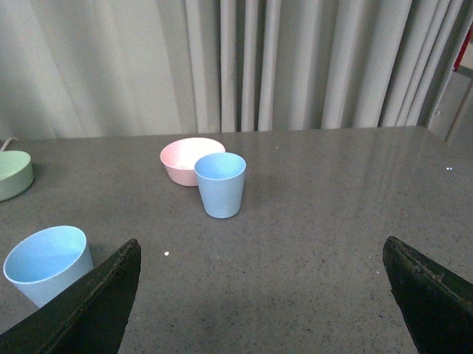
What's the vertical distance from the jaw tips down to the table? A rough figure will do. 226 mm
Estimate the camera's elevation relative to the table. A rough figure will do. 301 mm
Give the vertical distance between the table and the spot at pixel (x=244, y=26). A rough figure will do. 232 mm
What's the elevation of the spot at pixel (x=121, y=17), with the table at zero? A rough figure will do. 253 mm
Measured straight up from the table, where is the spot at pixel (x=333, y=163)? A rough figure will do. 0 mm
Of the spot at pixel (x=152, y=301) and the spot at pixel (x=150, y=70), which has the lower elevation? The spot at pixel (x=152, y=301)
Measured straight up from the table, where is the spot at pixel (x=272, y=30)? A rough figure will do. 227 mm
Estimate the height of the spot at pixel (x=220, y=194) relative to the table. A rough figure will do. 51 mm
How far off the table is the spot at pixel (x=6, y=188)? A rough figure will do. 19 mm
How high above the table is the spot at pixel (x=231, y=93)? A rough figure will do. 100 mm
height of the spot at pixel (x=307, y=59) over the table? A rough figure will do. 165 mm
